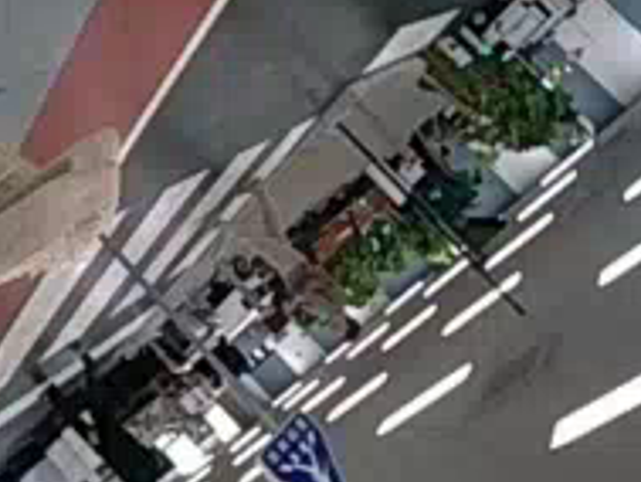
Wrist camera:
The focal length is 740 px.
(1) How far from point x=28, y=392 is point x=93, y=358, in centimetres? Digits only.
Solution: 106
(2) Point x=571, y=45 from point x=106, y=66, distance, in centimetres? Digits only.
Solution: 1257
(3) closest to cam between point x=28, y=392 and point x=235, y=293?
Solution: point x=28, y=392
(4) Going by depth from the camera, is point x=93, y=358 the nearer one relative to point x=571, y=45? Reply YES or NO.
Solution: YES
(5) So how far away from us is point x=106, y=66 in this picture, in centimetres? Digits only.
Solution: 293
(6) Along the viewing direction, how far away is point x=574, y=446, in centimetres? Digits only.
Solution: 418
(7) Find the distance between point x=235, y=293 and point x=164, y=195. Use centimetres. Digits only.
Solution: 369
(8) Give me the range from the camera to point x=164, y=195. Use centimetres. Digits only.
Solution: 494
